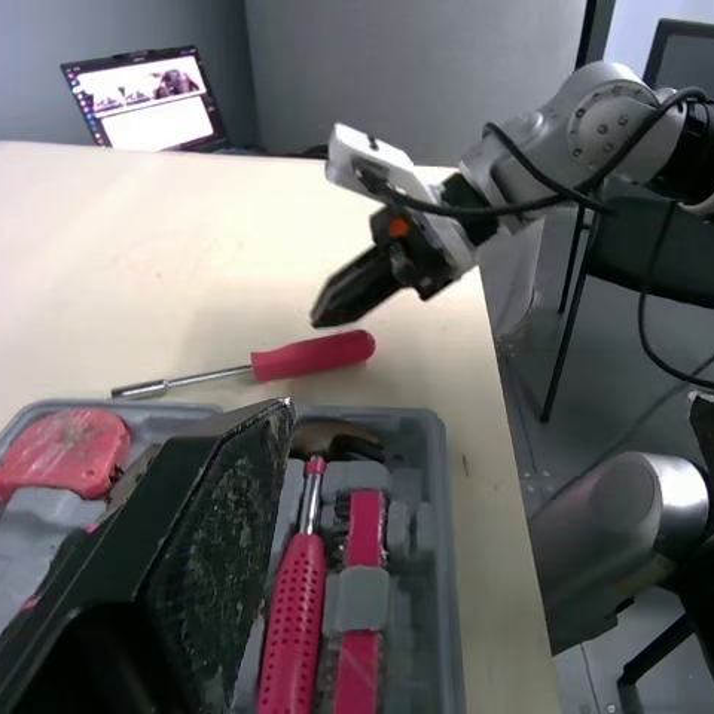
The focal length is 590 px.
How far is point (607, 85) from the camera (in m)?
0.310
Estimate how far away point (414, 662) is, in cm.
23.9
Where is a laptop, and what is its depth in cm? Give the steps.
Location: (146, 82)
Opposite edges: (79, 110), (209, 93)
Apparent span = sqrt((209 - 79)^2 + (110 - 93)^2) = 131 px
True span: about 24.9 cm
Distance = focal length * true span / apparent span = 590 * 24.9 / 131 = 112.1 cm
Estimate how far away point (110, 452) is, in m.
0.309
